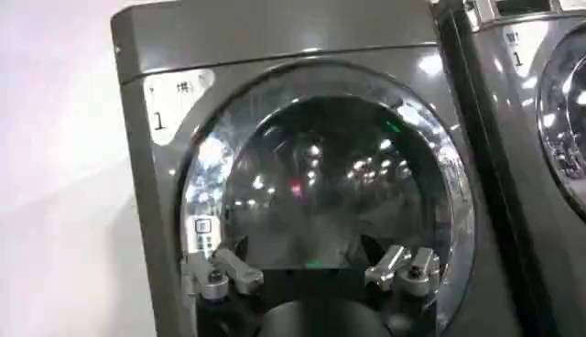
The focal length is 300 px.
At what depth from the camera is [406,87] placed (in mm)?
603

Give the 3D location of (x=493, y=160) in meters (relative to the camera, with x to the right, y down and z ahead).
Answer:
(0.469, -0.019, 0.692)

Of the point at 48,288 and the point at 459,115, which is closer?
the point at 459,115

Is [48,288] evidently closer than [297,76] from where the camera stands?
No

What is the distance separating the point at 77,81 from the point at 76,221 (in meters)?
0.537

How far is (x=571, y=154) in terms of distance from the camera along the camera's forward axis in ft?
2.269

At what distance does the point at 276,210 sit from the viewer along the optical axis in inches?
21.55

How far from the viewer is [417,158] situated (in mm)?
586

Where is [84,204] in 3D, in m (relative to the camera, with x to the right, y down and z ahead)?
(-0.751, 0.130, 1.091)

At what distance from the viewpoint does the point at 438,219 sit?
1.884 ft

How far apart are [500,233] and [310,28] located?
0.605m

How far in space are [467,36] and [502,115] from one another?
201 mm

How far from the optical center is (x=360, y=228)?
1.848ft

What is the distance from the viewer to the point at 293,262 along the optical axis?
53.7 cm

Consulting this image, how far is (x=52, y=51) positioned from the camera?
3.795ft

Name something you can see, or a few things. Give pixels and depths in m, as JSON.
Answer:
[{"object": "dryer door", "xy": [320, 184], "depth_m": 0.565}]

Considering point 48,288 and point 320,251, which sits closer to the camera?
point 320,251

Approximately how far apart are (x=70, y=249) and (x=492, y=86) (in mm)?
1373
